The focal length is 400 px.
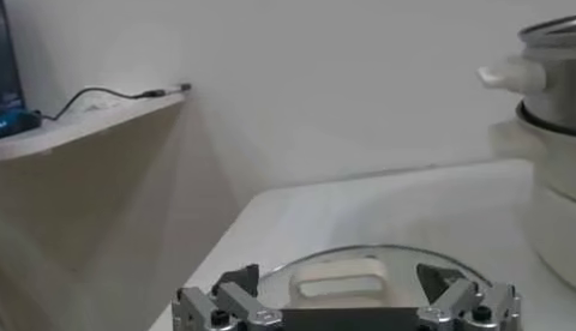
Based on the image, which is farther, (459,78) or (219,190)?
(219,190)

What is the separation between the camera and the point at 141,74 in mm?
760

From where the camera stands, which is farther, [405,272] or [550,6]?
[550,6]

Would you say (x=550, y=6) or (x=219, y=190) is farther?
(x=219, y=190)

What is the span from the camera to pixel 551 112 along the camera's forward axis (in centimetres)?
29.8

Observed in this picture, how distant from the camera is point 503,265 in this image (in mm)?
376

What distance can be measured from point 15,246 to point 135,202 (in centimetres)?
36.4

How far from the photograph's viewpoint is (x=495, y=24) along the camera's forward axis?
586 mm

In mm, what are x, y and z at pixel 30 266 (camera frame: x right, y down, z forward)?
(-611, 242, 973)

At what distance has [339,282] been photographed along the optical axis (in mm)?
328

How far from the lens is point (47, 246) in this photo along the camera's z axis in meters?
0.94

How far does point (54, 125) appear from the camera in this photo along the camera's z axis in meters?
0.56

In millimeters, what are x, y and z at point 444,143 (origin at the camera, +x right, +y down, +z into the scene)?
(268, -38, 656)

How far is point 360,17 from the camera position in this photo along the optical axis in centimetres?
63.3

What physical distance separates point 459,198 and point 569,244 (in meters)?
0.24

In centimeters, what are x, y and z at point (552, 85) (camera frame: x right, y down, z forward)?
(20.3, -6.1, 28.8)

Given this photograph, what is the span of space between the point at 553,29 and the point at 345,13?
0.33m

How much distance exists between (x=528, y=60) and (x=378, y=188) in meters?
0.35

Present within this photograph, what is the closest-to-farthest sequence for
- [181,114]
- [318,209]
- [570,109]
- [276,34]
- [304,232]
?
[570,109]
[304,232]
[318,209]
[276,34]
[181,114]

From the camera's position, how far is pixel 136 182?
0.83 meters

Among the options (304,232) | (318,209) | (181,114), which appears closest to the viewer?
(304,232)

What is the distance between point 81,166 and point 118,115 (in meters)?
0.33
